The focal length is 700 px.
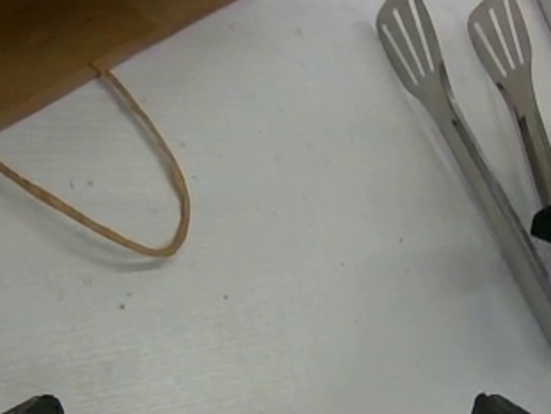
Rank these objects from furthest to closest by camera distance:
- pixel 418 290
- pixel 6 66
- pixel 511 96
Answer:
pixel 511 96, pixel 418 290, pixel 6 66

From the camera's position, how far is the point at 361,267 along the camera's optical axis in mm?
362

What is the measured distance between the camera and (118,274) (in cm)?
30.3

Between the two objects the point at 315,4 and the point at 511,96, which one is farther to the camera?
the point at 511,96

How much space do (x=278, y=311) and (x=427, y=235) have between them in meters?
0.112

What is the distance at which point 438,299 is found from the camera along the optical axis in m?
0.377

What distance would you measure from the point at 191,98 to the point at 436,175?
6.04 inches

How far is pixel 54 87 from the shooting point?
0.326m

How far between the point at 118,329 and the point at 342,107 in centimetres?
18.8

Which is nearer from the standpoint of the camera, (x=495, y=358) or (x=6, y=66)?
(x=6, y=66)

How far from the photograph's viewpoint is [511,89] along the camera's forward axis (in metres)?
0.480

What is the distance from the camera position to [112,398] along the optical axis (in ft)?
0.915

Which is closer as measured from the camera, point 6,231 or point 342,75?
point 6,231

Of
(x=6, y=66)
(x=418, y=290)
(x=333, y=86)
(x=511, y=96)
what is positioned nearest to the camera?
(x=6, y=66)

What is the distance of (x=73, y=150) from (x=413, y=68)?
22.6cm

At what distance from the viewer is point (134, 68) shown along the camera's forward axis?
1.160ft

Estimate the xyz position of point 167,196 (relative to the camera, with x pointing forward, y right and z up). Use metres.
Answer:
(0.330, -0.050, 0.004)

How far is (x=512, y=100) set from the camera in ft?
1.562

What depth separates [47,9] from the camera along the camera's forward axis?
0.342 meters

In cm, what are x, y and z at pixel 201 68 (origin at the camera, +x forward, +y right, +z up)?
(37.2, -3.8, 7.1)

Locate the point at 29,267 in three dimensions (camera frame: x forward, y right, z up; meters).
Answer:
(0.288, -0.100, -0.025)

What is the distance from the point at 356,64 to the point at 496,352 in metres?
0.188

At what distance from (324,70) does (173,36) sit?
0.296 feet
